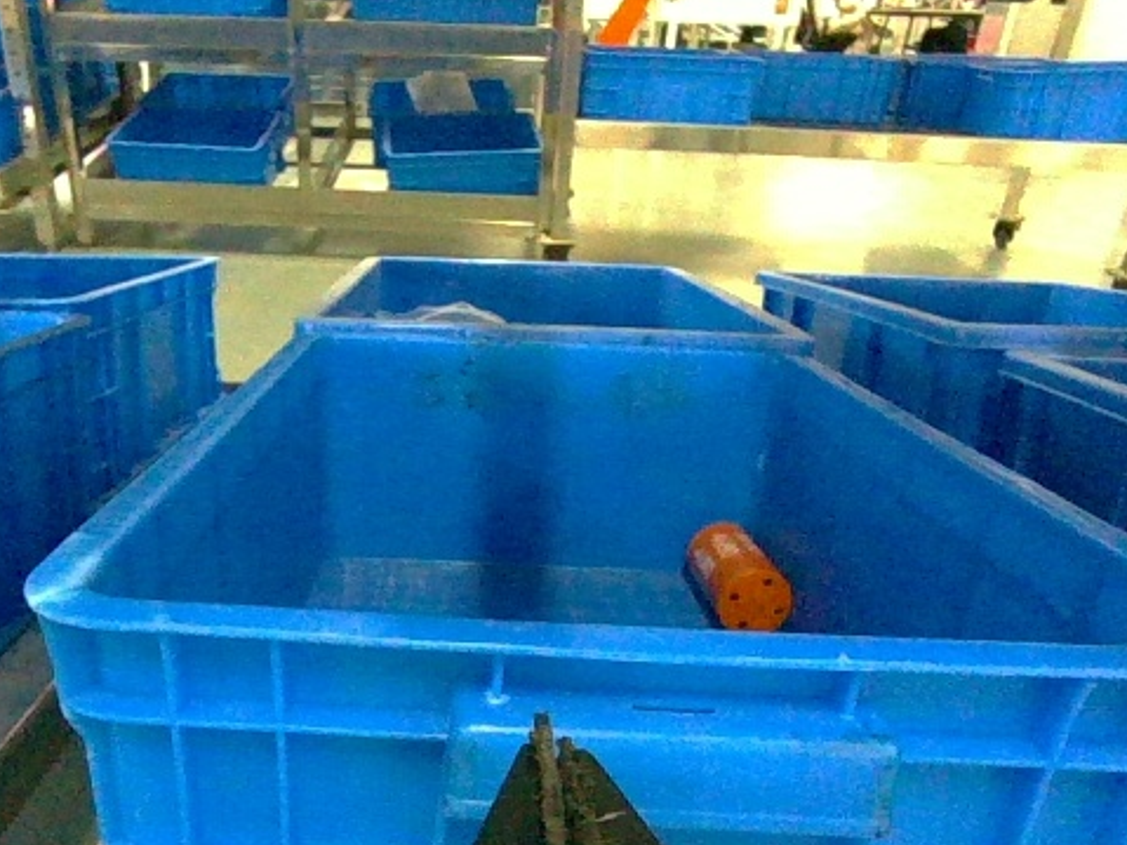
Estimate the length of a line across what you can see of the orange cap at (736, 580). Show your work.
True size: about 4.6 cm
Edge pixels: (708, 606), (766, 555)
Apparent size = sqrt((766 - 708)^2 + (606 - 555)^2) = 77 px
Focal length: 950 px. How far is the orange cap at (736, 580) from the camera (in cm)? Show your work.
Depth = focal length * true size / apparent size = 950 * 4.6 / 77 = 56.8 cm
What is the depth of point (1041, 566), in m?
0.319
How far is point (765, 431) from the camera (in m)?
0.609
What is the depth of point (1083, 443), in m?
0.538
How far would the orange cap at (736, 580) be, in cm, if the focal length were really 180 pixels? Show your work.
Depth = focal length * true size / apparent size = 180 * 4.6 / 77 = 10.8 cm
